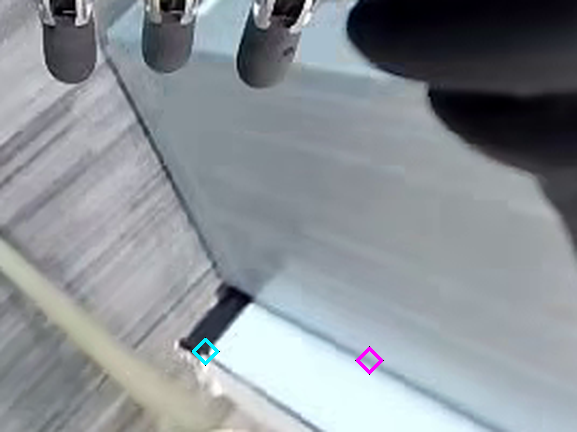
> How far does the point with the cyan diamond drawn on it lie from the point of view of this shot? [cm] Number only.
104.2
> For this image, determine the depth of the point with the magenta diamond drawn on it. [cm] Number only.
98.9
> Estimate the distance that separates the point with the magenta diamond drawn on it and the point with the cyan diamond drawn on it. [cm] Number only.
24.6
